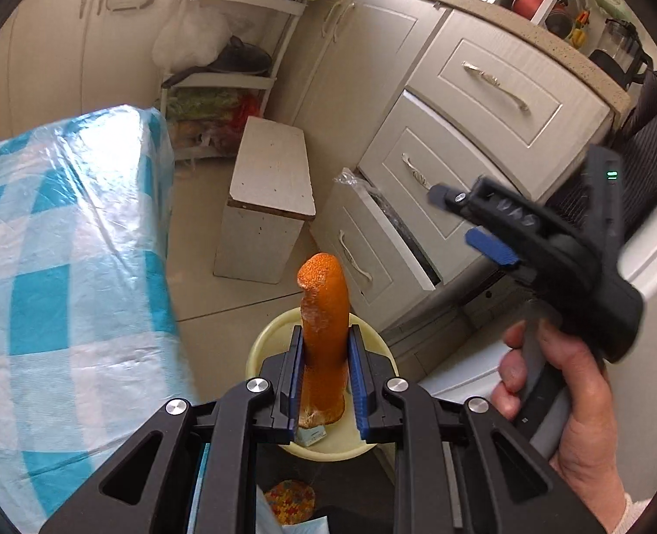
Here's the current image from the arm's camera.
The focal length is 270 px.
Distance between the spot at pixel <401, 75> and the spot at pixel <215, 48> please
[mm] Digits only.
491
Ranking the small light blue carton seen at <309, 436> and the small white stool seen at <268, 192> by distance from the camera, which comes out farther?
small white stool
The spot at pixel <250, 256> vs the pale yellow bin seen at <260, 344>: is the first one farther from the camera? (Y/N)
Y
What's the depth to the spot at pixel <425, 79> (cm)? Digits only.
38
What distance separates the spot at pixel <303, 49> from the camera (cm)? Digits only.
63
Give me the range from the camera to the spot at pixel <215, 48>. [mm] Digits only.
487
